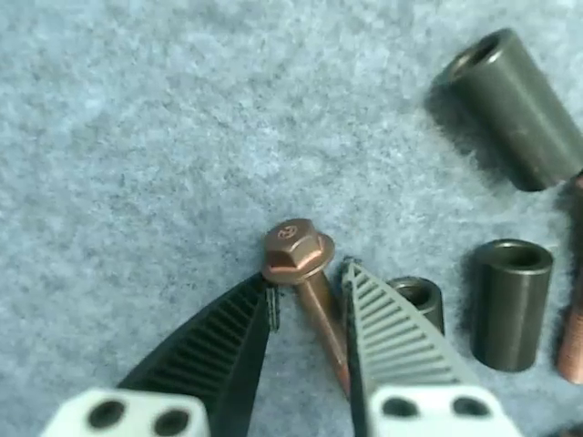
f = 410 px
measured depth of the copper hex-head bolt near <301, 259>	10 centimeters
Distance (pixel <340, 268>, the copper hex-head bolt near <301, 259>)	2 centimeters
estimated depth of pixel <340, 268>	12 centimeters
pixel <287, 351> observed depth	13 centimeters
